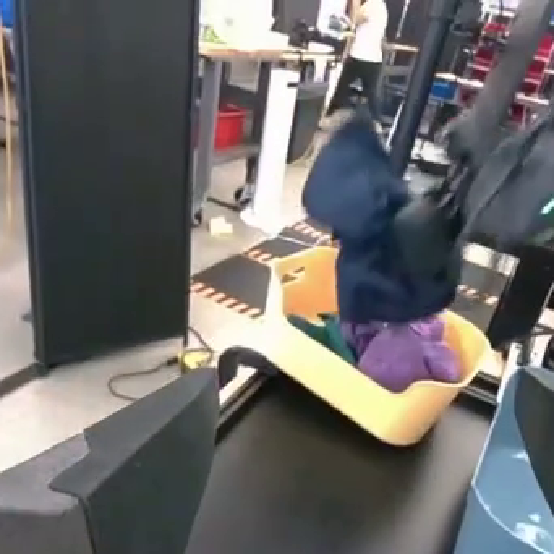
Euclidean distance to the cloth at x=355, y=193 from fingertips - 16.5 inches
